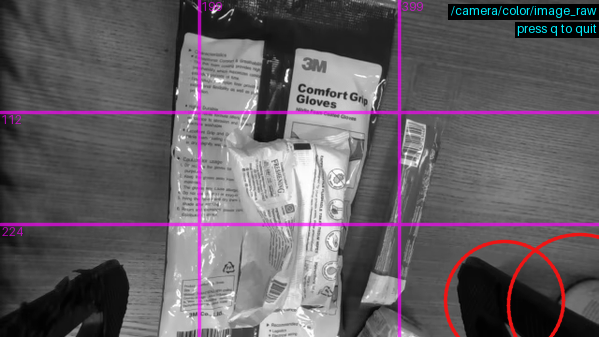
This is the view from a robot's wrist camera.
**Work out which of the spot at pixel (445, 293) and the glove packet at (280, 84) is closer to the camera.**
glove packet at (280, 84)

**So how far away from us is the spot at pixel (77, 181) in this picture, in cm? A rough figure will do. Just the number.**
20

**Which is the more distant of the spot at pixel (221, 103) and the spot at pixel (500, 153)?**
spot at pixel (500, 153)

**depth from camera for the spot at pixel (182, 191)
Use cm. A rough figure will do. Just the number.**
19

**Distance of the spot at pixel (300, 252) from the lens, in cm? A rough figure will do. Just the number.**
19

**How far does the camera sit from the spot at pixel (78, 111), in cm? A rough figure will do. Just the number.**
20

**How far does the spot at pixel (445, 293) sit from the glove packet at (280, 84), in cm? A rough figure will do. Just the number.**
21

